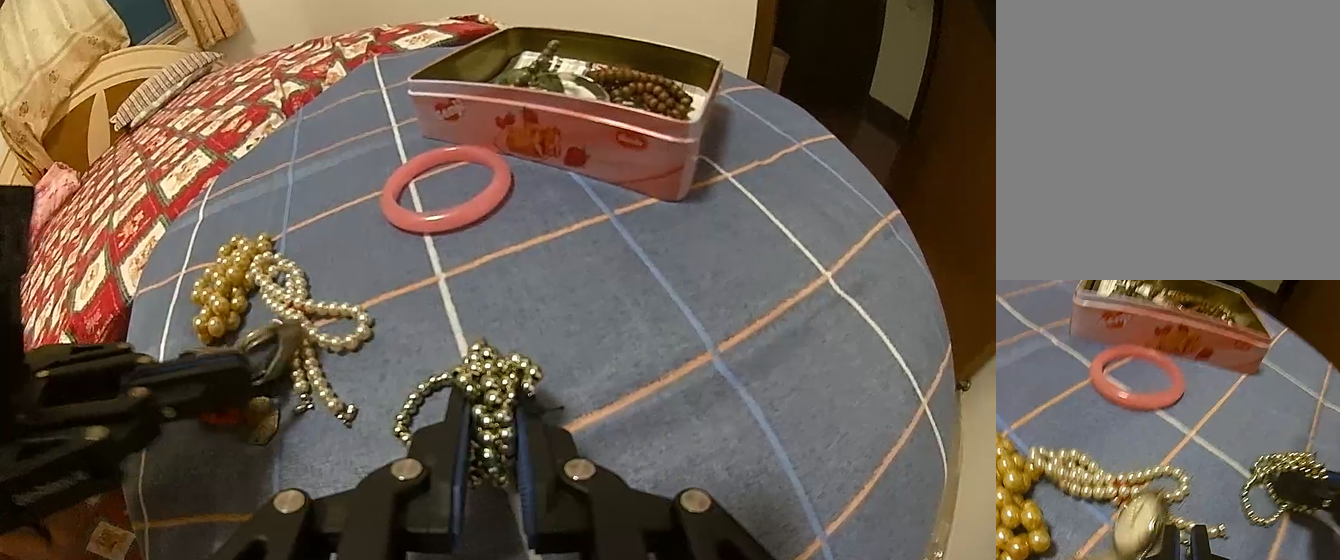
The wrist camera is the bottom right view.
Input: Along the viewing direction, how far away is the open pink tin at (1164,333)?
[A] 15.3 cm
[B] 25.6 cm
Output: [B]
Input: Could you estimate how far the silver watch at (1139,523) is from the camera?
[A] 12.5 cm
[B] 8.8 cm
[C] 25.2 cm
[D] 17.8 cm
Output: [A]
Input: Say which is nearer to the lens: the surface at (1266,380) or the surface at (1235,479).
[A] the surface at (1235,479)
[B] the surface at (1266,380)
Output: [A]
Input: So how far away from us is the surface at (1092,336) in this picture?
[A] 42.8 cm
[B] 14.9 cm
[C] 25.3 cm
Output: [C]
Input: Estimate depth: the surface at (1162,392).
[A] 77.2 cm
[B] 41.7 cm
[C] 142.9 cm
[D] 22.5 cm
Output: [D]
Input: Estimate the distance from the camera to the surface at (1204,515).
[A] 3.9 cm
[B] 2.0 cm
[C] 7.9 cm
[D] 16.0 cm
Output: [D]
Input: What's the camera's distance to the surface at (1090,327)?
[A] 24.6 cm
[B] 13.1 cm
Output: [A]
